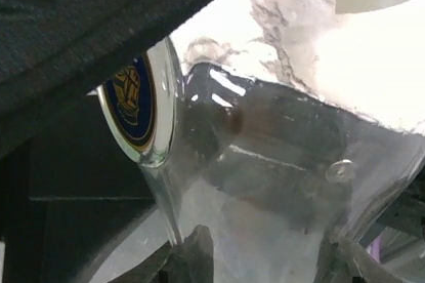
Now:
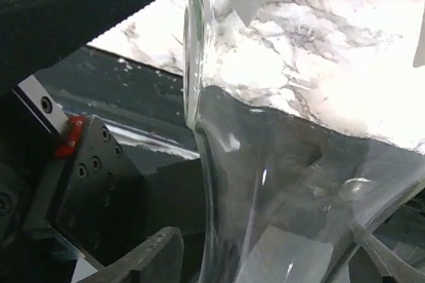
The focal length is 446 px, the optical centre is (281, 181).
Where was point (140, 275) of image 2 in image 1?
on the gripper
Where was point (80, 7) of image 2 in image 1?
moved
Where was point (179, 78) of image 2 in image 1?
hidden
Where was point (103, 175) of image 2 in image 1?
moved
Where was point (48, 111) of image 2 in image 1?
moved
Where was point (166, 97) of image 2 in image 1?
hidden
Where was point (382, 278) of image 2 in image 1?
on the gripper
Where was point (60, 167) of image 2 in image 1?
moved
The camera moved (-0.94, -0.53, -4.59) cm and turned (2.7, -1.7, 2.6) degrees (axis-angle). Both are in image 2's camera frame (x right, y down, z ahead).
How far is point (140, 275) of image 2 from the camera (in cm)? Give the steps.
Match in image 1: it moves with the camera, so can't triangulate
Estimated depth ≈ 10.2 cm
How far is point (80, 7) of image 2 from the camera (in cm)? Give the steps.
Match in image 1: it moved, so can't triangulate
Estimated depth ≈ 8.4 cm
